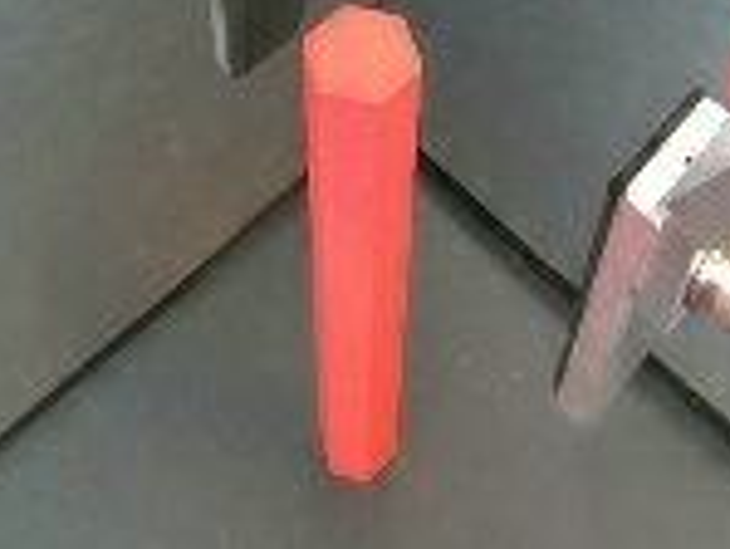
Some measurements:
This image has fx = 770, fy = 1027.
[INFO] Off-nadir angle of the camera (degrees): 42
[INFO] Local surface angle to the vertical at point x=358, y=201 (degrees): 0
